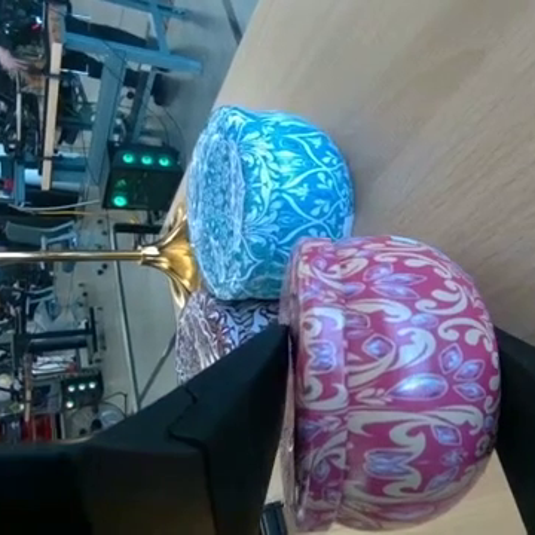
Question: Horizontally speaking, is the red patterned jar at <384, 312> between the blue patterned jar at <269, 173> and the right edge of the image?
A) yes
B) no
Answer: A

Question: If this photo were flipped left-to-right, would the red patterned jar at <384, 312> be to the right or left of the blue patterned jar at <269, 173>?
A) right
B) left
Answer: B

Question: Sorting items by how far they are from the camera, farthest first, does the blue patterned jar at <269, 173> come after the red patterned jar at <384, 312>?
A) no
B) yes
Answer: A

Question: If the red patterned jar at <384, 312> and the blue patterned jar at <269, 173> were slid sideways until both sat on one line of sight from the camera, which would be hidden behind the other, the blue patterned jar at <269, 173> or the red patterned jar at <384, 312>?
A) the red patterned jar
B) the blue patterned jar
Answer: B

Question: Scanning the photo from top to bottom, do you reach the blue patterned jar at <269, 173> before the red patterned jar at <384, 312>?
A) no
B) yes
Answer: B

